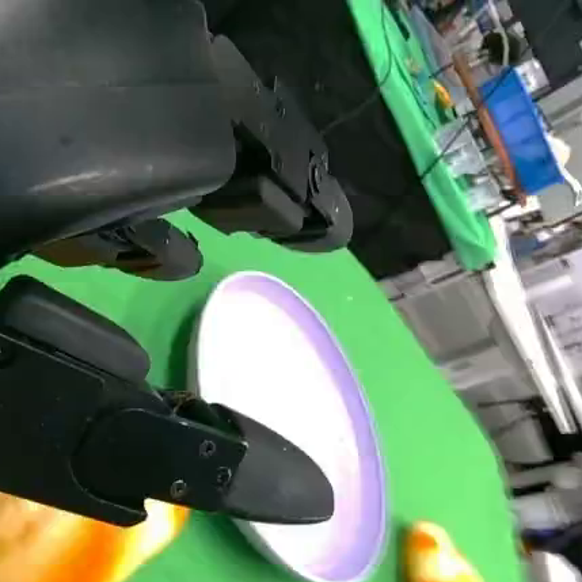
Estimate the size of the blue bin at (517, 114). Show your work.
True span ≈ 24.0 cm
Edge pixels: (497, 74), (546, 187)
Span in pixels = √((546 − 497)² + (187 − 74)²) = 123 px
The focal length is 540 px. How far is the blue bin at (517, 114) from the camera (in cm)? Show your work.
Depth = focal length × true span ÷ span in pixels = 540 × 24.0 ÷ 123 = 105.4 cm
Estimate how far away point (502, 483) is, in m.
0.769
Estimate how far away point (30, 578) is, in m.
0.145
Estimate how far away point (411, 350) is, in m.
0.652
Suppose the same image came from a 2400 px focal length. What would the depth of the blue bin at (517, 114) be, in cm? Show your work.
Depth = focal length × true span ÷ span in pixels = 2400 × 24.0 ÷ 123 = 468.3 cm
